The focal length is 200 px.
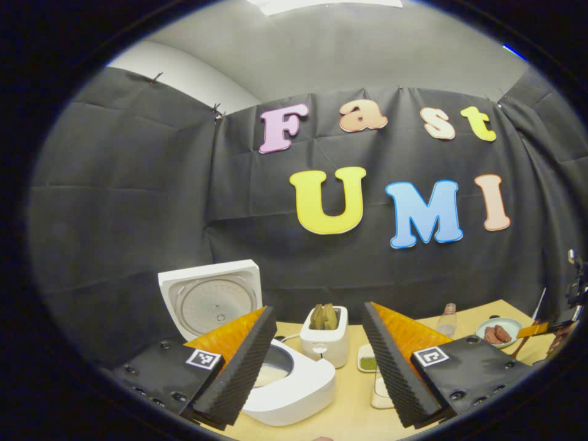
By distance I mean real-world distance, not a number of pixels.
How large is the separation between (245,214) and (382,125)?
2.966 ft

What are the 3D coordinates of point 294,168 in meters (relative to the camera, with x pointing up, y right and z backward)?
(0.303, -0.002, -0.980)

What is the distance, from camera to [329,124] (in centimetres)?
94.4

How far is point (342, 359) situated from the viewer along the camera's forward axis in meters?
0.44

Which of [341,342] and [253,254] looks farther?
[253,254]

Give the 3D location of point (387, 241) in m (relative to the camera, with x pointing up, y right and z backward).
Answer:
(-0.104, 0.414, -0.796)

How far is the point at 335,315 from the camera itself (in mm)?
582

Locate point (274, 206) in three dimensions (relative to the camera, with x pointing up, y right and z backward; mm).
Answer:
(83, -99, -988)

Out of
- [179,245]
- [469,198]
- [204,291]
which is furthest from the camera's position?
[179,245]

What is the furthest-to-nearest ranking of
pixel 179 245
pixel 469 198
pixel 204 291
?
pixel 179 245 → pixel 469 198 → pixel 204 291

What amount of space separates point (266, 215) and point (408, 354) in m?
0.96

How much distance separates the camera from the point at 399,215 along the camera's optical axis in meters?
0.78

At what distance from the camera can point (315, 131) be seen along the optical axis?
3.175ft

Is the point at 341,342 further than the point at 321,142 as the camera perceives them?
No

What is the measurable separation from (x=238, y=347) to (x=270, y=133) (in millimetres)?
1181

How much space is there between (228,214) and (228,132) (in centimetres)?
64.0

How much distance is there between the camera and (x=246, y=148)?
1.09m

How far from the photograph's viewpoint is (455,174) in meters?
0.67

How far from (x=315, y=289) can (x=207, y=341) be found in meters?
0.88

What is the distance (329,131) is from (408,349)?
1.08 meters

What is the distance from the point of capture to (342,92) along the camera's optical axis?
3.086ft

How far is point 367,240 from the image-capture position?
82.9 centimetres
